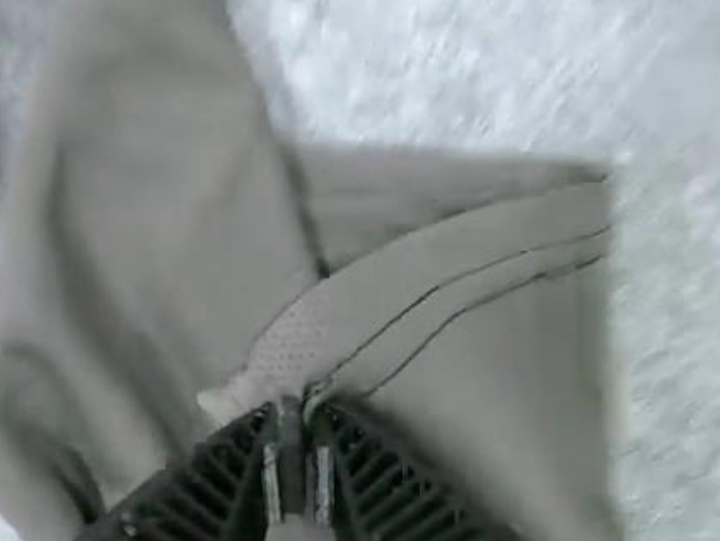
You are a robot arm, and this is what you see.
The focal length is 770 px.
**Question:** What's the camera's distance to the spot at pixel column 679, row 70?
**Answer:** 19.2 centimeters

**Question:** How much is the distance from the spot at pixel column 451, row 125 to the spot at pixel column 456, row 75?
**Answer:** 1.1 centimeters

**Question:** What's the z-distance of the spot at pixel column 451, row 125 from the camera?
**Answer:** 18.5 centimeters

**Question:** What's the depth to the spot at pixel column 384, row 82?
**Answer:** 18.3 centimeters

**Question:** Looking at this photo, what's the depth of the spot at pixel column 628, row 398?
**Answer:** 19.5 centimeters

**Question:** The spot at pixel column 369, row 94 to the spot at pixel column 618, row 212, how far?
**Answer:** 6.7 centimeters

